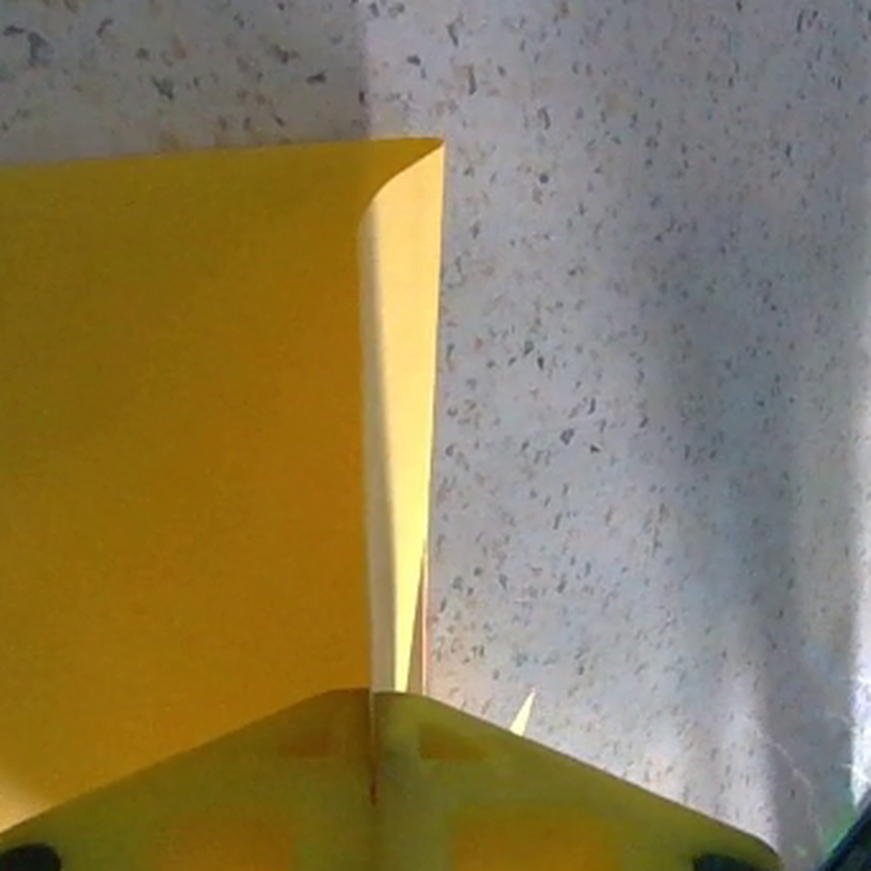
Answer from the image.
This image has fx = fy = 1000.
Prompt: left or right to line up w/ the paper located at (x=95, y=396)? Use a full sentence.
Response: From the hand's current position, the paper located at (x=95, y=396) is to the left.

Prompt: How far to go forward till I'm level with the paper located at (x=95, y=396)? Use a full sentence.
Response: The gripper's remaining advance to be level with the paper located at (x=95, y=396) is 1.5 inches.

